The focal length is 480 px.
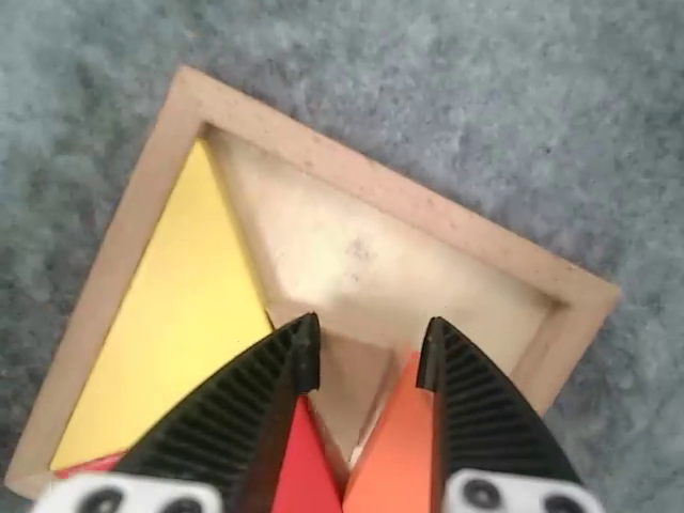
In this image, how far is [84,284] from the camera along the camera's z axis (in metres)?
0.13

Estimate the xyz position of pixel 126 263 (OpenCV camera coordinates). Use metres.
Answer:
(-0.053, 0.003, 0.124)

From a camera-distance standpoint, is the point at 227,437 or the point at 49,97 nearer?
the point at 227,437

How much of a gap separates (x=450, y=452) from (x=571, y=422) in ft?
0.25

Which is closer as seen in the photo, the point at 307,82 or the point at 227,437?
the point at 227,437

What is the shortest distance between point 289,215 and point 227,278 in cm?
2.3

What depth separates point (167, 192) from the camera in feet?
0.40

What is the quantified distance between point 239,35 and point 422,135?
0.05 m

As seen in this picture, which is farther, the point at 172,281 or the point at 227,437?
the point at 172,281

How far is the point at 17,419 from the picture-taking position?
5.45 inches

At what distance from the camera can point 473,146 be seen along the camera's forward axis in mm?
126

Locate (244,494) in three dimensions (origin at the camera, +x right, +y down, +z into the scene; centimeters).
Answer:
(-1.5, 3.9, 7.8)

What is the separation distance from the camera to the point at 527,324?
0.13 meters

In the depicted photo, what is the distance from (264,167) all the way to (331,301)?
0.132 ft

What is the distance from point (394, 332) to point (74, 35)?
0.11 meters

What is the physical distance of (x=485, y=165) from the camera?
0.417 feet

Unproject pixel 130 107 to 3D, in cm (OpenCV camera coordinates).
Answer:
(-5.2, -3.6, 12.3)

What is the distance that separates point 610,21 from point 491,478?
112mm

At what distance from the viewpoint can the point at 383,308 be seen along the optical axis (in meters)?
0.13

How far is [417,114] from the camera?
0.408 feet

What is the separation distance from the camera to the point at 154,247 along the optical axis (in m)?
0.12
